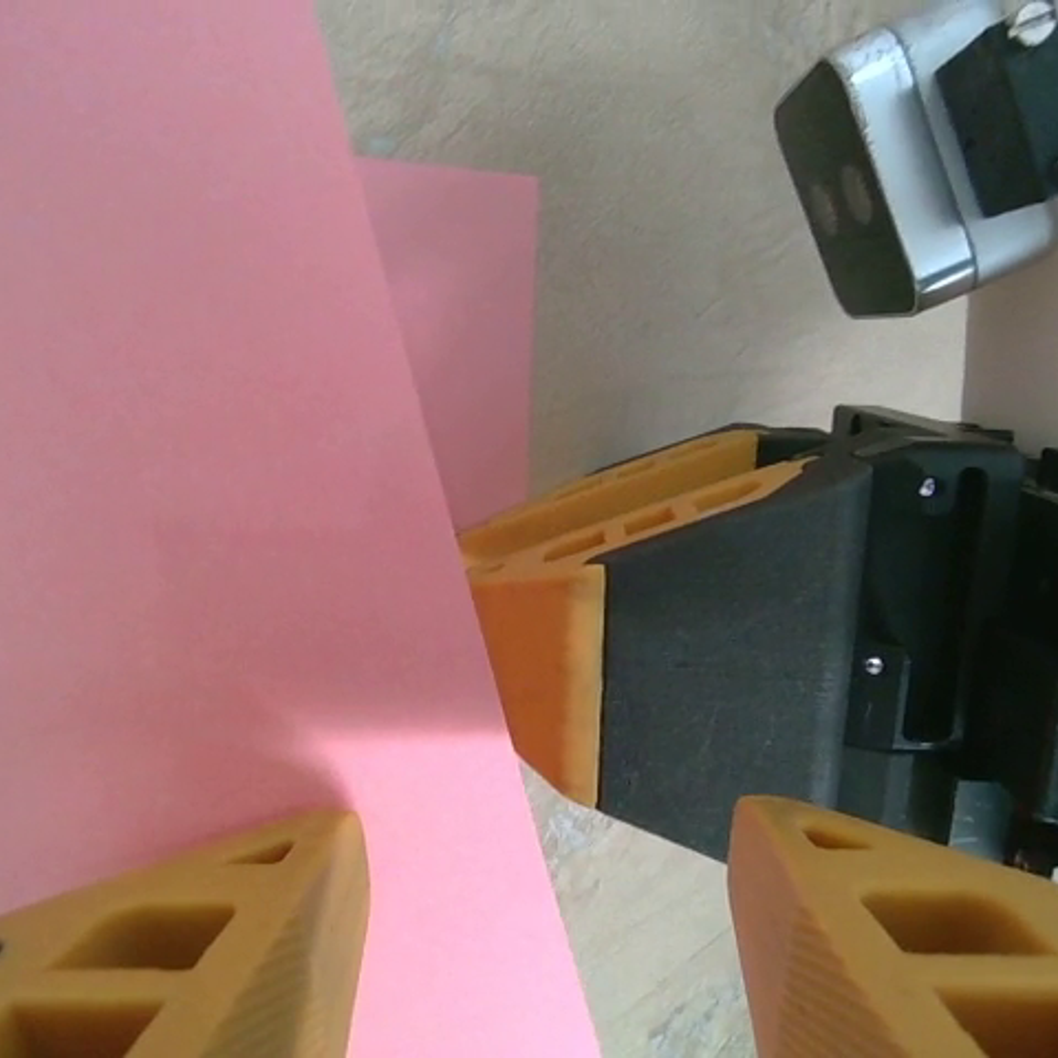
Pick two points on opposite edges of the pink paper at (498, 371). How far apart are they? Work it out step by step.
True size ≈ 6.2 cm
Opposite edges: (444, 167), (528, 484)
Apparent size = √((528 − 444)² + (484 − 167)²) = 328 px
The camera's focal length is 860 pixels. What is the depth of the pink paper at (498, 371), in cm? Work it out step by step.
Distance from the camera = focal length × true size / apparent size = 860 × 6.2 / 328 = 16.3 cm
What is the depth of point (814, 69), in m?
0.127
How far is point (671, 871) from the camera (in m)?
0.247
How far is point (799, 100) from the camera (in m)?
0.135
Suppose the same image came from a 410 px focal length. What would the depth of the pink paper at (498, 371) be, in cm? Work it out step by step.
Distance from the camera = focal length × true size / apparent size = 410 × 6.2 / 328 = 7.8 cm
